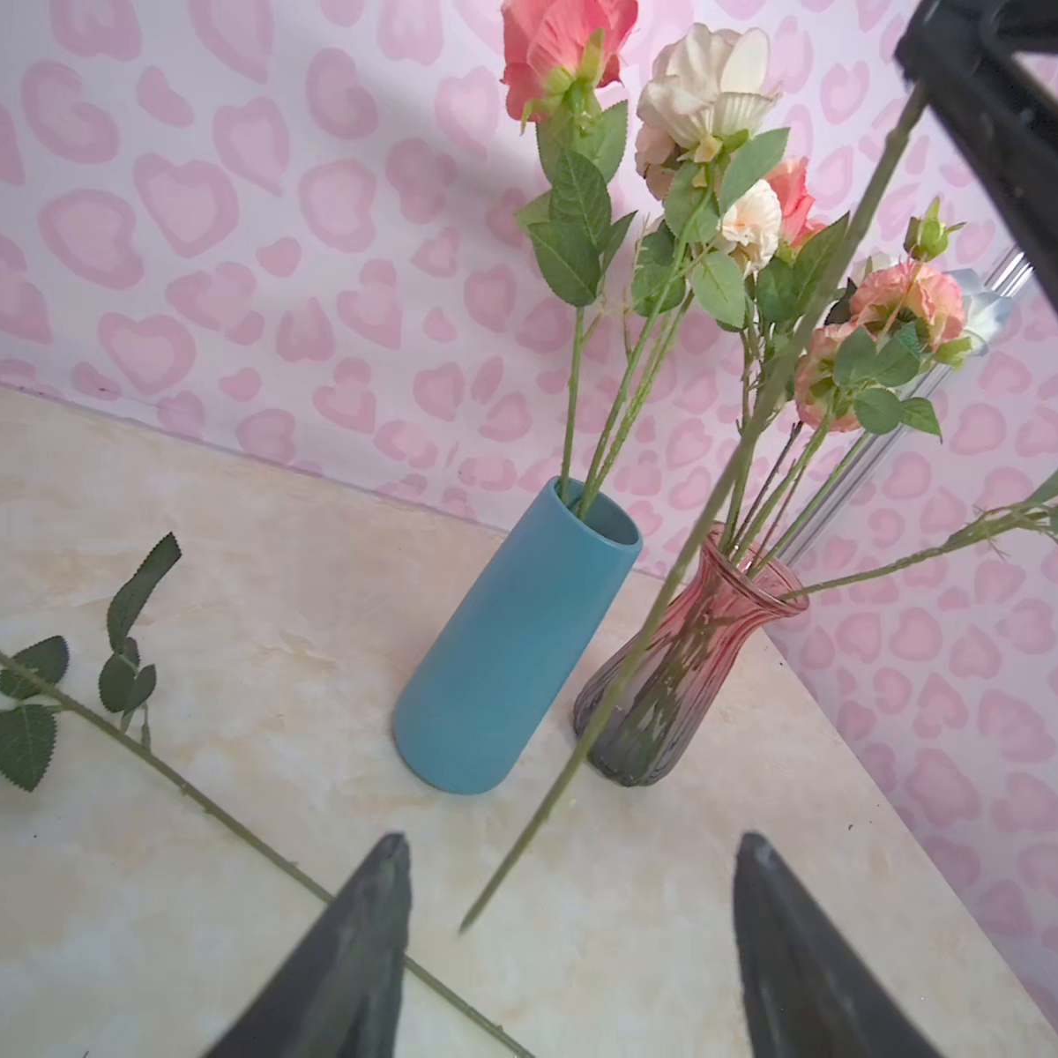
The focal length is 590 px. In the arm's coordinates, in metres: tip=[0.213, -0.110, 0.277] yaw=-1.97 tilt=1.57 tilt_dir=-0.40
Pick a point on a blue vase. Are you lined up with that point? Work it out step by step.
Blue vase: at (510, 644)
Going straight down, the gripper lands: below the picture
Error right in the picture ≈ 0.044 m
Error up in the picture ≈ 0.240 m
Picture right, in the arm's axes = (cos(yaw), sin(yaw)) = (cos(-1.97), sin(-1.97)) = (-0.389, -0.921)
Picture up, in the arm's axes = (-sin(yaw), cos(yaw)) = (0.921, -0.389)
Move = error right × picture right + error up × picture up = 0.044 × (-0.389, -0.921) + 0.240 × (0.921, -0.389) = (0.204, -0.134) m
Target = tip + move = (0.213, -0.110) + (0.204, -0.134) = (0.417, -0.244) m
Length of the move = √(0.204² + (-0.134)²) = 0.244 m
Lined up (within 0.02 m)? 0.244 ≥ 0.02, so no
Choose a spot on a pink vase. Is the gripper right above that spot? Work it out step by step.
Pink vase: at (727, 604)
Going straight down, the gripper lands: below the picture
Error right in the picture ≈ 0.193 m
Error up in the picture ≈ 0.317 m
Picture right, in the arm's axes = (cos(yaw), sin(yaw)) = (cos(-1.97), sin(-1.97)) = (-0.389, -0.921)
Picture up, in the arm's axes = (-sin(yaw), cos(yaw)) = (0.921, -0.389)
Move = error right × picture right + error up × picture up = 0.193 × (-0.389, -0.921) + 0.317 × (0.921, -0.389) = (0.217, -0.301) m
Target = tip + move = (0.213, -0.110) + (0.217, -0.301) = (0.430, -0.411) m
Length of the move = √(0.217² + (-0.301)²) = 0.371 m
Lined up (within 0.02 m)? 0.371 ≥ 0.02, so no
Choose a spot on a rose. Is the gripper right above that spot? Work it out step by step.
Rose: at (551, 53)
Going straight down, the gripper lands: below the picture
Error right in the picture ≈ -0.086 m
Error up in the picture ≈ 0.348 m
Picture right, in the arm's axes = (cos(yaw), sin(yaw)) = (cos(-1.97), sin(-1.97)) = (-0.389, -0.921)
Picture up, in the arm's axes = (-sin(yaw), cos(yaw)) = (0.921, -0.389)
Move = error right × picture right + error up × picture up = -0.086 × (-0.389, -0.921) + 0.348 × (0.921, -0.389) = (0.354, -0.056) m
Target = tip + move = (0.213, -0.110) + (0.354, -0.056) = (0.567, -0.166) m
Length of the move = √(0.354² + (-0.056)²) = 0.358 m
Lined up (within 0.02 m)? 0.358 ≥ 0.02, so no
